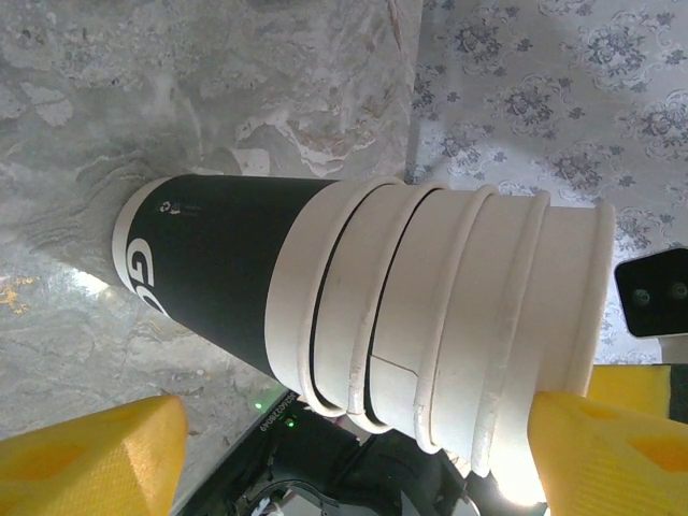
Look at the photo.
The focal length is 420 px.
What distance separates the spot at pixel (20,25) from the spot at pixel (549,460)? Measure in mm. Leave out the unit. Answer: 189
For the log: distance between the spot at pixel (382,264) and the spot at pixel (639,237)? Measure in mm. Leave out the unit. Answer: 446
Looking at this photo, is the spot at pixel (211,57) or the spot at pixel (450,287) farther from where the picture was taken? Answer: spot at pixel (211,57)
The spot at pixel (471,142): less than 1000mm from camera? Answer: yes
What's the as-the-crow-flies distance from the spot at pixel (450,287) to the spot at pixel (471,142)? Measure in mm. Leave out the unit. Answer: 433
